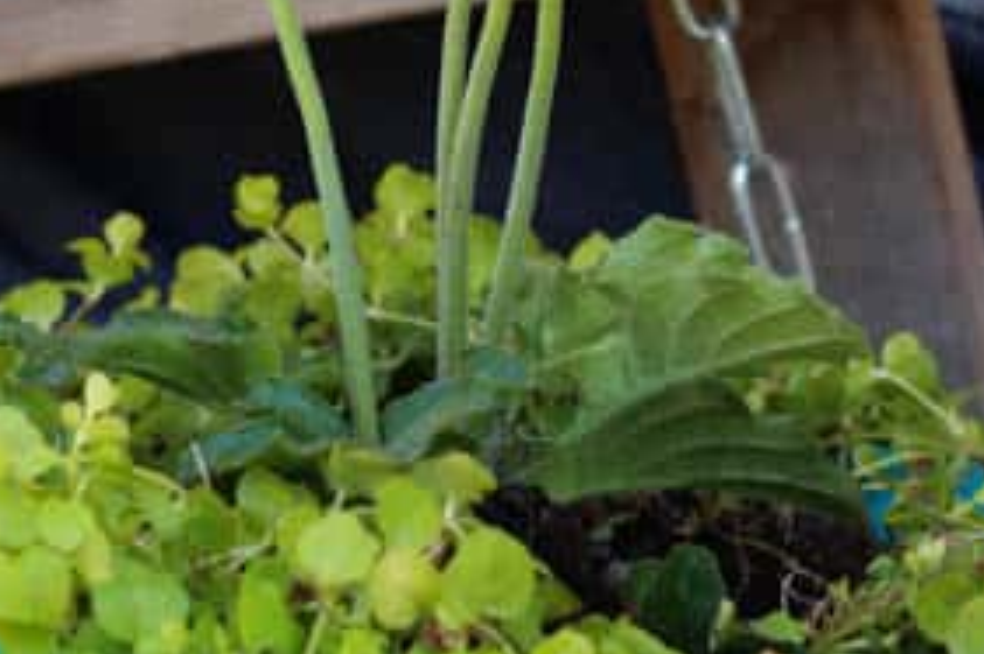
How far is the flower stem at pixel [456, 61] from where the picture was taken? Reply in plain English.
About 1.48 m from the camera.
How far is the large green leaf at pixel [691, 449] from where the picture was taken? Reply in plain English.
About 1.49 m from the camera.
How far is the point at [929, 169] from where the picture was taken? Reply in plain English.
About 1.84 m from the camera.
